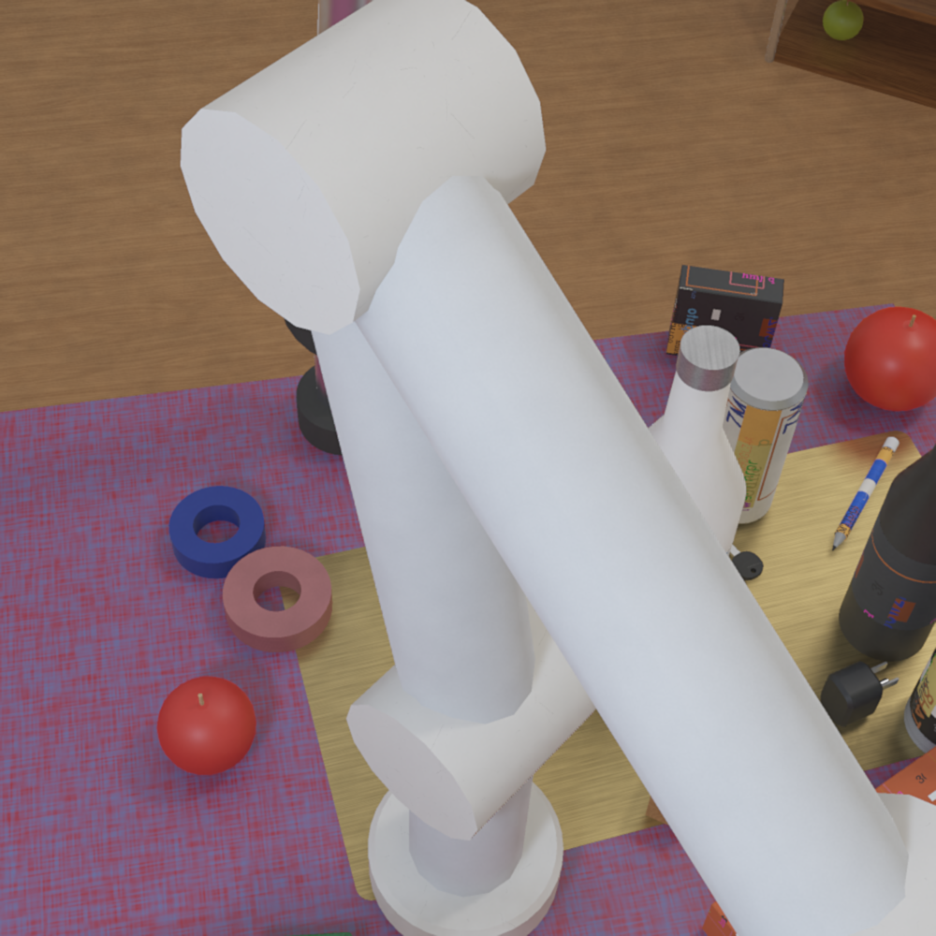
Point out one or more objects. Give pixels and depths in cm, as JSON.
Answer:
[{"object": "can", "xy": [763, 421], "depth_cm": 99.2}, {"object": "charger", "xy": [854, 693], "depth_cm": 96.6}]

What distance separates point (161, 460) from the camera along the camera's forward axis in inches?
43.60

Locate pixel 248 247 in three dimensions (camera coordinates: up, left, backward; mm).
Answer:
(77, 77, -541)

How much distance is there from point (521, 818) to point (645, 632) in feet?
1.17

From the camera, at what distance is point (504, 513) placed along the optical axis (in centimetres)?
52.0

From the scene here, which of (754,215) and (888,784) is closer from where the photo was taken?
(888,784)

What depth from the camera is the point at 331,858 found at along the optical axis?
92.9 centimetres

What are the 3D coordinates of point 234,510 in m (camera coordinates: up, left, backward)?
(-0.029, 0.160, -1.059)

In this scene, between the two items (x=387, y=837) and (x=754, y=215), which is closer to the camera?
(x=387, y=837)

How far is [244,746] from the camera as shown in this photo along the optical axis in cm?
93.7

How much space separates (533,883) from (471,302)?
47.9cm

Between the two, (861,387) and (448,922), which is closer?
(448,922)

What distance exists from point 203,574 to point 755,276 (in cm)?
45.3

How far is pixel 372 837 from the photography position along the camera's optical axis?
2.960 feet

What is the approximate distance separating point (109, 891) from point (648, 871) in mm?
321

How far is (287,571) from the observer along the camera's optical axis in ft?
3.38

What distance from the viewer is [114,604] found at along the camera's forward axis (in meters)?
1.03

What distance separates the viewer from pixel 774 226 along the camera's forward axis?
263.0 centimetres
